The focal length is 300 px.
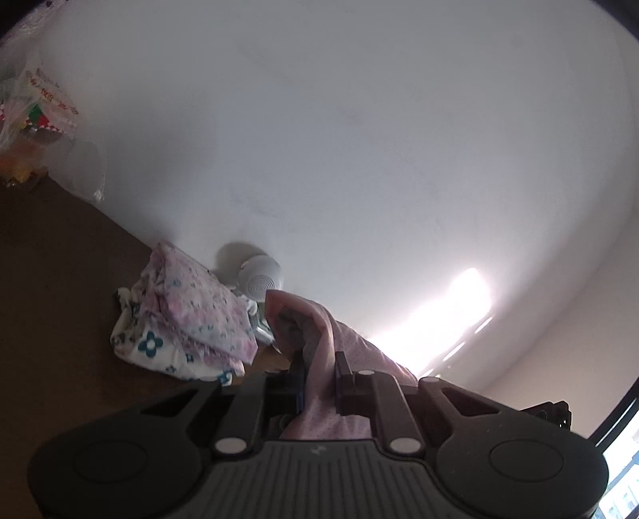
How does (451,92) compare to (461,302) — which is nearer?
(451,92)

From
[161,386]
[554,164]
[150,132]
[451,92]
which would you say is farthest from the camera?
[554,164]

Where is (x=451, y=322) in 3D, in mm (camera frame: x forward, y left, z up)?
(856, -406, -103)

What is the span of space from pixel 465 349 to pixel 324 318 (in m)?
1.01

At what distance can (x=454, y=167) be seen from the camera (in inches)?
22.06

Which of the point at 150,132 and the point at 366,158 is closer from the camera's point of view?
the point at 150,132

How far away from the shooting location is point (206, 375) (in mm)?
322

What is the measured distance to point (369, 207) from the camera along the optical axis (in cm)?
56.2

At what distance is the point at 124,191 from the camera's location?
40.1cm

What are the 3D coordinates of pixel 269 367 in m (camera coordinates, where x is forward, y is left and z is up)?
(0.518, 0.091, -0.141)

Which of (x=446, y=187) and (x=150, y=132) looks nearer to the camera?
(x=150, y=132)

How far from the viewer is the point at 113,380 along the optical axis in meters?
0.24

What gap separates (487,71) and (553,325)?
1275mm

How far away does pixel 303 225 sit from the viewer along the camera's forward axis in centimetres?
54.5

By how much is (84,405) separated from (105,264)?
0.706 feet

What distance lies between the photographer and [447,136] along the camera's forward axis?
20.22 inches

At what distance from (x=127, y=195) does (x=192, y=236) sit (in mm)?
142

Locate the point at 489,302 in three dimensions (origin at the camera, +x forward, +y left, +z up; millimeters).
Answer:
(869, -558, -45)

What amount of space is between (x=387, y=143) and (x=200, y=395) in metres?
0.54

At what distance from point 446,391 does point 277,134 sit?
46.8 centimetres

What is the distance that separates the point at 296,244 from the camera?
56.4 cm

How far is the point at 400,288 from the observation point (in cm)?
70.9

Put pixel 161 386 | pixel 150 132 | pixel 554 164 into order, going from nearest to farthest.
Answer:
pixel 161 386 → pixel 150 132 → pixel 554 164
